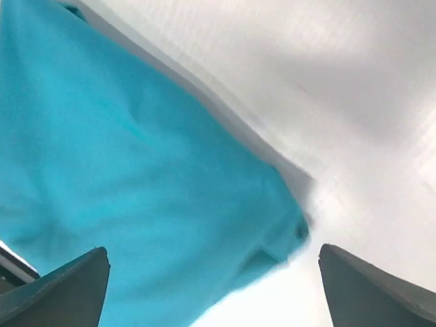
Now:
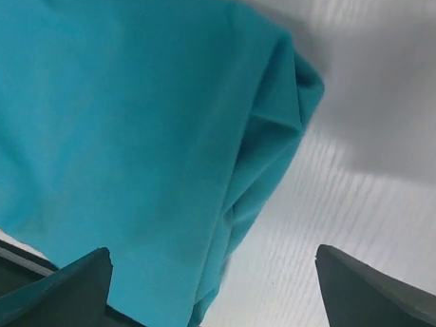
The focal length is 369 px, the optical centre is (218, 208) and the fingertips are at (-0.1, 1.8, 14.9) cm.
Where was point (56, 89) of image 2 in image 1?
[104, 163]
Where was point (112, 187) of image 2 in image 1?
[126, 251]
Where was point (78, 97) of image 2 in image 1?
[123, 178]
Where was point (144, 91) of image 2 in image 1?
[182, 198]
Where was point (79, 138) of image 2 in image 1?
[112, 206]
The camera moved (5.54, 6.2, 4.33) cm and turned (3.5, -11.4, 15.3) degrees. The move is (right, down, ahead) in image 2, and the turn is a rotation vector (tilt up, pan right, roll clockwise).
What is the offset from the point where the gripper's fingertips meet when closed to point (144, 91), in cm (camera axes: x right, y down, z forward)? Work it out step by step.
Same point in image 1: (182, 198)
Lens distortion: small
Corrected for the turn = (182, 198) rotated by (-3.5, 11.4, -15.3) degrees = (256, 220)
Disparity in y = 220 - 91 = 129 px
Pixels from centre = 220 - 208 = 12 px
Depth = (focal length · move down - pixels from centre · move ahead) / disparity = (369 · 6.2 - 12 · 4.33) / 129 = (2287.8 - 51.96) / 129 = 2235.84 / 129 = 17.3 cm
Right of the camera = (x - centre x) · depth / focal length = (144 - 218) · 17.3 / 369 = -3.5 cm
Down from the camera = (y - centre y) · depth / focal length = (91 - 208) · 17.3 / 369 = -5.5 cm
Offset = (right, down, depth) - fingertips = (-3.5, -5.5, 17.3) - (-0.1, 1.8, 14.9) = (-3.4, -7.3, 2.4) cm
Between the fingers? no
